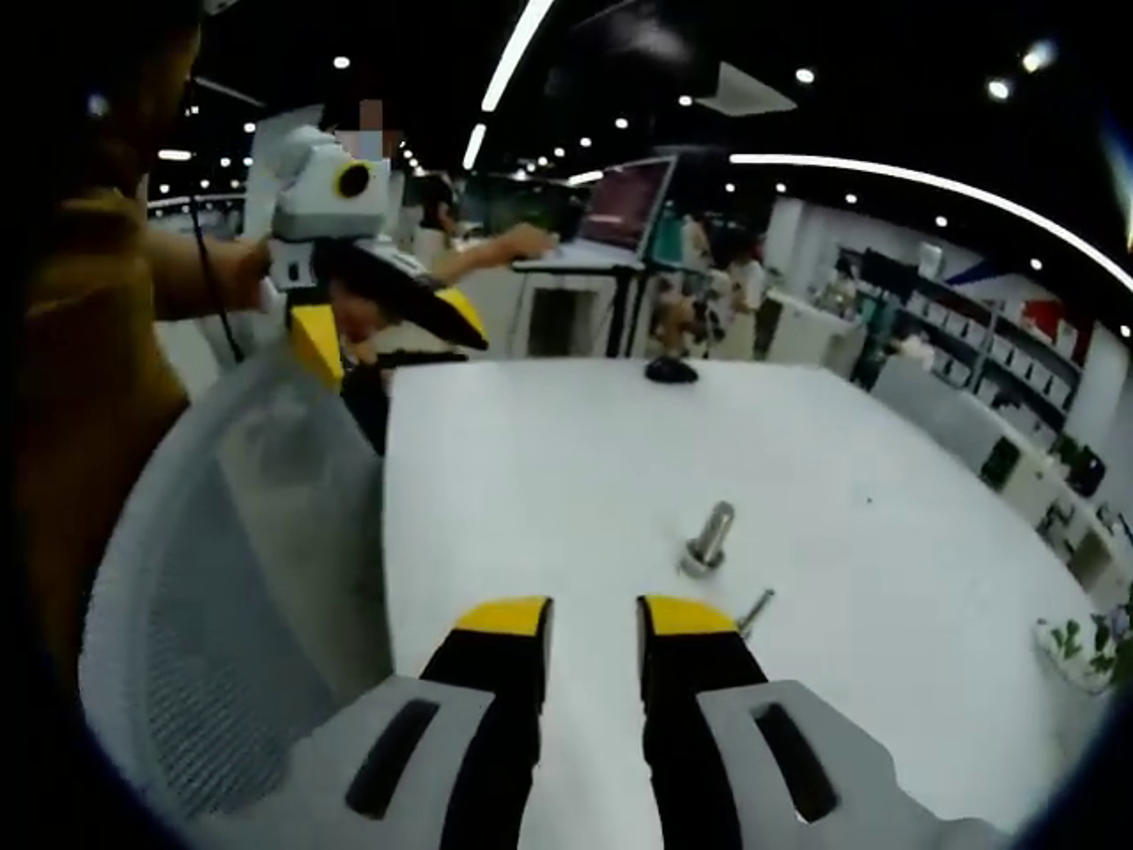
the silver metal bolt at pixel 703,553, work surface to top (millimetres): 64
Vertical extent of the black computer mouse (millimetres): 32
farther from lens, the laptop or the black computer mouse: laptop
